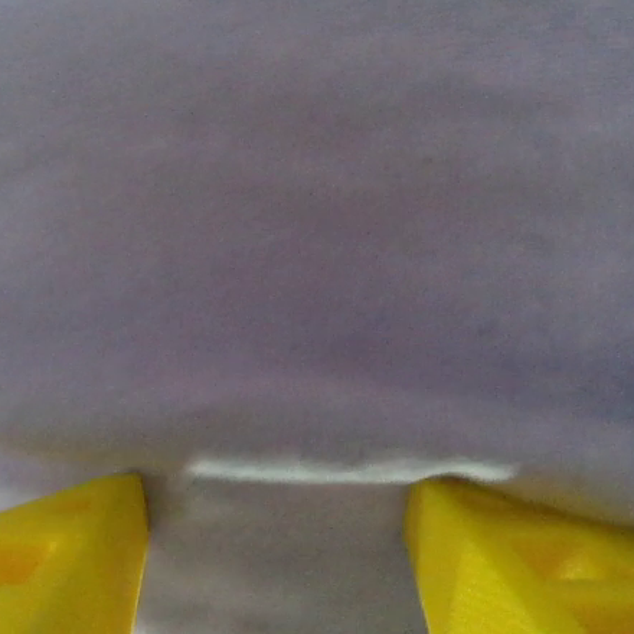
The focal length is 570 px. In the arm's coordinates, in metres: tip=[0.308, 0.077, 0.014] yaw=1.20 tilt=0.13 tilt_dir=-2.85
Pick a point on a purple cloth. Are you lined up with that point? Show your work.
Purple cloth: pixel (333, 471)
Where the gripper would land: (277, 502)
Error right in the image ~ 0.008 m
Error up in the image ~ 0.006 m
Image right, in the arm's axes = (cos(yaw), sin(yaw)) = (cos(1.20), sin(1.20)) = (0.362, 0.932)
Image up, in the arm's axes = (-sin(yaw), cos(yaw)) = (-0.932, 0.362)
Move = error right * image right + error up * image up = 0.008 * (0.362, 0.932) + 0.006 * (-0.932, 0.362) = (-0.003, 0.010) m
Target = tip + move = (0.308, 0.077) + (-0.003, 0.010) = (0.305, 0.087) m
Length of the move = sqrt((-0.003)**2 + 0.010**2) = 0.010 m
Lined up (within 0.02 m)? 0.010 < 0.02, so yes
